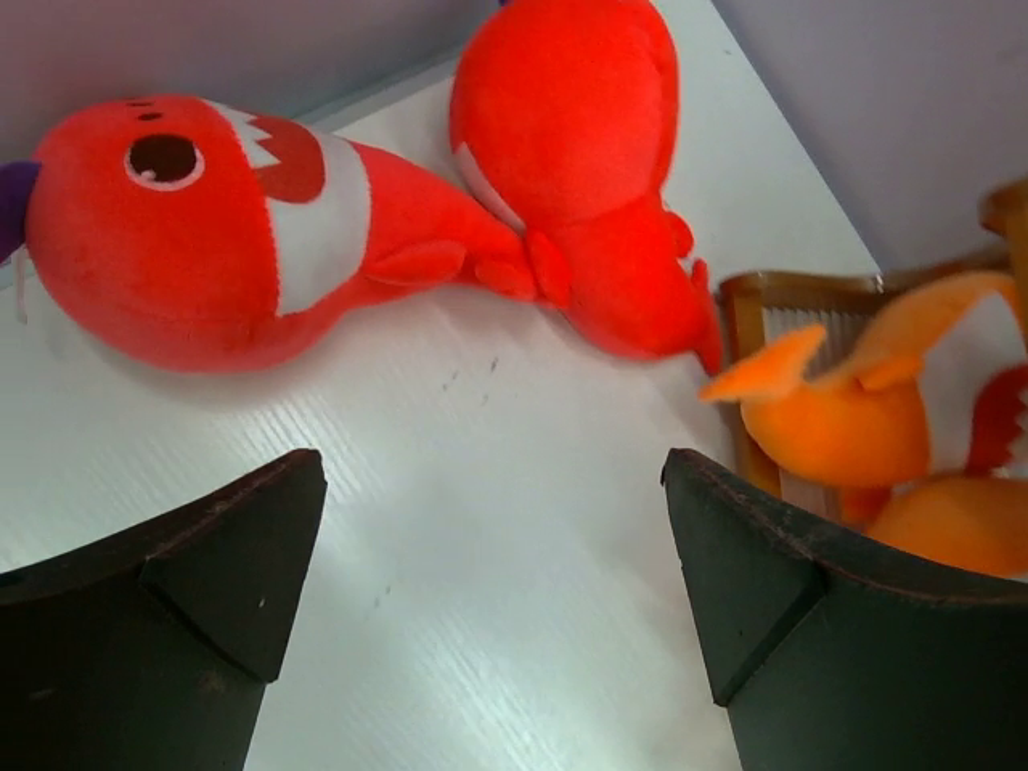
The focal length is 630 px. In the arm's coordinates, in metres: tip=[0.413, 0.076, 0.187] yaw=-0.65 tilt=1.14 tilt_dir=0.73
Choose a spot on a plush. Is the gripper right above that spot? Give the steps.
Plush: pixel (204, 233)
Where the gripper would land: (376, 499)
Gap right in the image ≈ -0.076 m
Gap up in the image ≈ 0.080 m
Image right, in the arm's axes = (cos(yaw), sin(yaw)) = (cos(-0.65), sin(-0.65)) = (0.796, -0.605)
Image up, in the arm's axes = (-sin(yaw), cos(yaw)) = (0.605, 0.796)
Move = gap right × image right + gap up × image up = -0.076 × (0.796, -0.605) + 0.080 × (0.605, 0.796) = (-0.012, 0.110) m
Goal = tip + move = (0.413, 0.076) + (-0.012, 0.110) = (0.401, 0.186) m
Length of the move = √((-0.012)² + 0.110²) = 0.111 m
Lined up (within 0.02 m)? 0.111 ≥ 0.02, so no
